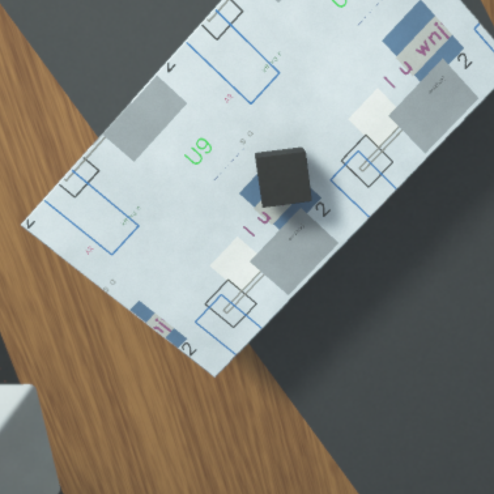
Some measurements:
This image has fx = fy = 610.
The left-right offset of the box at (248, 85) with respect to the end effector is 4.6 centimeters left.
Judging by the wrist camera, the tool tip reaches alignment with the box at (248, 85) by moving up.
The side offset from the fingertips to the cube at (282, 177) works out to 2.6 centimeters left.
